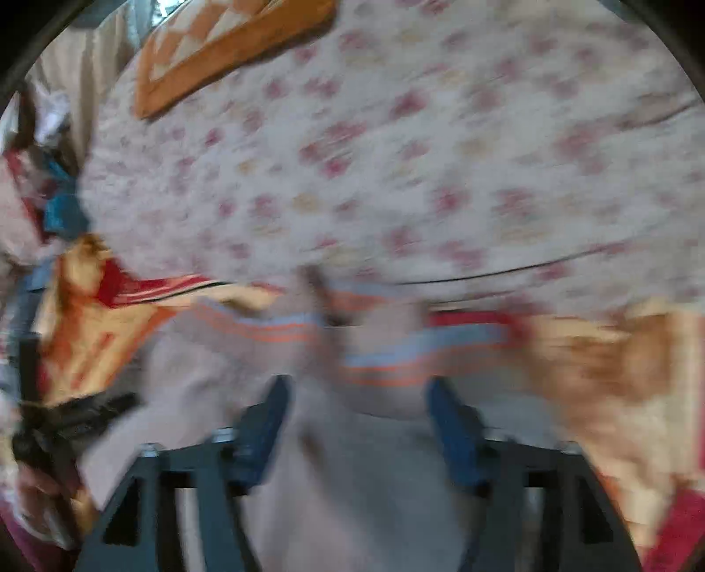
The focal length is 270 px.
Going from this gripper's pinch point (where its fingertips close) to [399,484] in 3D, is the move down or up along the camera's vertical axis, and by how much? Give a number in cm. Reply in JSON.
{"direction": "down", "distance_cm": 6.1}

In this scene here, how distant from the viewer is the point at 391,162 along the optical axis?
0.218m

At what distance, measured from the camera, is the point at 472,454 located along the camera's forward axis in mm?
65

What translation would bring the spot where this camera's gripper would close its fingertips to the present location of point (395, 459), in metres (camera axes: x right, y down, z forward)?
(0.023, 0.052, 0.014)

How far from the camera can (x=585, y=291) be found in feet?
0.625

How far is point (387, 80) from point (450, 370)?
266mm

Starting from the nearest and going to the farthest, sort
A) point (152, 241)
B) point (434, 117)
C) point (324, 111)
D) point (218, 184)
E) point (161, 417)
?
point (161, 417) < point (434, 117) < point (324, 111) < point (218, 184) < point (152, 241)

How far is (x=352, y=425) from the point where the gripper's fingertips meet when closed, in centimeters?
5.7

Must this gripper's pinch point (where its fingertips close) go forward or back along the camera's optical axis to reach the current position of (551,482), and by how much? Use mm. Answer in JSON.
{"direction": "back", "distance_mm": 80}

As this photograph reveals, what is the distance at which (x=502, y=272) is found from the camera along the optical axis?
0.708 ft

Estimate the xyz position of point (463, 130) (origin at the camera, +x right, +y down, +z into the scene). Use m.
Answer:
(0.097, -0.161, 0.189)

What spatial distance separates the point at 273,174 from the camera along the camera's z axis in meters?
0.256

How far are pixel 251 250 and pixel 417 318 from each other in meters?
0.208

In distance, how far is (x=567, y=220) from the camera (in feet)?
0.576

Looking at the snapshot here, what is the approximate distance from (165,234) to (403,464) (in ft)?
1.468

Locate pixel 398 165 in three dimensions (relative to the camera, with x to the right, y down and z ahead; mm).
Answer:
(40, -130, 217)

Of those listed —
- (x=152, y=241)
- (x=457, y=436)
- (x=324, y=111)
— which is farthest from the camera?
(x=152, y=241)

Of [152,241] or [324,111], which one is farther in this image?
[152,241]

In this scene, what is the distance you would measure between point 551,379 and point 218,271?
395mm

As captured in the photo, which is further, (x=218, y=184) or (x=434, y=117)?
(x=218, y=184)

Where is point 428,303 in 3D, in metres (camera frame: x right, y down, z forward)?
(0.071, -0.006, 0.252)

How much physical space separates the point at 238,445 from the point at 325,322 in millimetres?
179

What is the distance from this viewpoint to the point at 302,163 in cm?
24.4

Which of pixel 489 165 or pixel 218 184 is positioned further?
pixel 218 184

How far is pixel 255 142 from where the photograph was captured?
0.826 ft

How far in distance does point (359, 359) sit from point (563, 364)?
181mm

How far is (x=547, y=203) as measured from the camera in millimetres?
180
